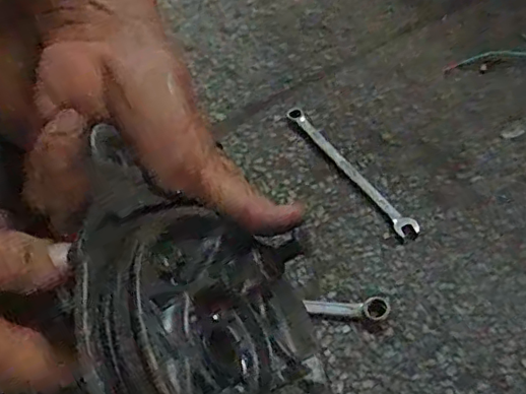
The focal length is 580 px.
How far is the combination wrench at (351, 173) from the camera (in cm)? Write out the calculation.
Opposite edges: (288, 111), (416, 239)
Actual size across the line of sight ~ 12.9 cm
Apparent size = sqrt((416 - 288)**2 + (239 - 111)**2) = 181 px
Depth = focal length * actual size / apparent size = 580 * 12.9 / 181 = 41.3 cm
